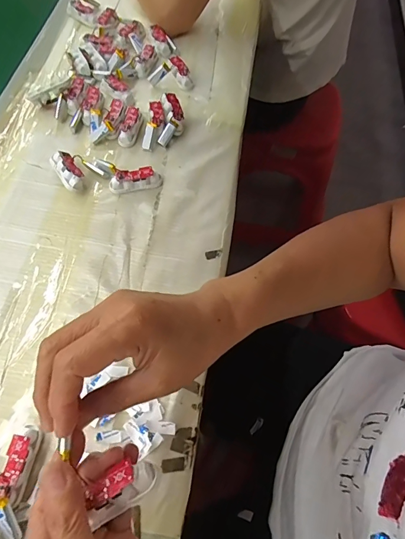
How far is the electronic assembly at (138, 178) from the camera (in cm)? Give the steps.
Endpoints: (109, 184), (161, 177)
Physical size ≈ 6.4 cm
Size in pixels = √((161 - 109)² + (184 - 177)²) = 52 px
Focal length ≈ 370 px
Depth = focal length · physical size / size in pixels = 370 · 6.4 / 52 = 45.5 cm
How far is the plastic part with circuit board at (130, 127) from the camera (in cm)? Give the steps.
Endpoints: (137, 108), (123, 147)
Physical size ≈ 5.5 cm
Size in pixels = √((137 - 123)² + (147 - 108)²) = 41 px
Depth = focal length · physical size / size in pixels = 370 · 5.5 / 41 = 49.6 cm
